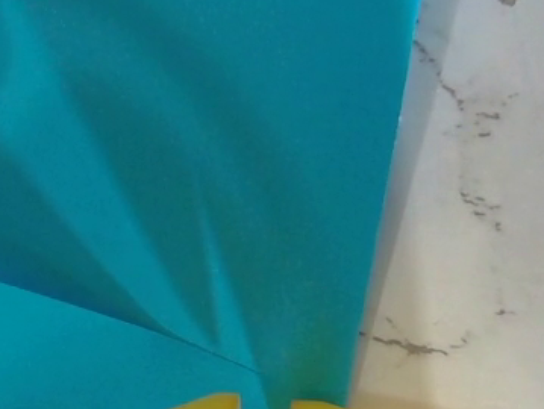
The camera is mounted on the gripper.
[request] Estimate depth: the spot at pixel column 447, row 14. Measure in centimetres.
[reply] 8.0cm.
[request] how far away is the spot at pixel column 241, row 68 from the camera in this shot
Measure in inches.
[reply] 3.5in.
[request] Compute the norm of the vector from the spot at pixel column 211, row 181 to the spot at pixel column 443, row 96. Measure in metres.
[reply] 0.037m.
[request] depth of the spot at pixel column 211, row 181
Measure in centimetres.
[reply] 9.4cm.
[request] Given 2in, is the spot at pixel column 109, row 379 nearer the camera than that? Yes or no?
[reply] No.
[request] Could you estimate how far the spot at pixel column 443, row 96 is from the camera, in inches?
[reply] 3.2in.
